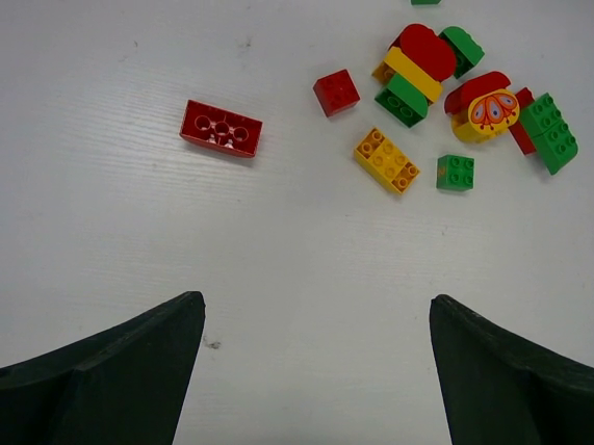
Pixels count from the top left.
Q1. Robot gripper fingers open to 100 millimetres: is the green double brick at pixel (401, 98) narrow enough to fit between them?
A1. Yes.

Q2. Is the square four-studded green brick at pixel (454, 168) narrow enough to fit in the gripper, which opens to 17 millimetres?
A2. No.

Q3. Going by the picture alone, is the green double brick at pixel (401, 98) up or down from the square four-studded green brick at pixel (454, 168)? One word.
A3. Up.

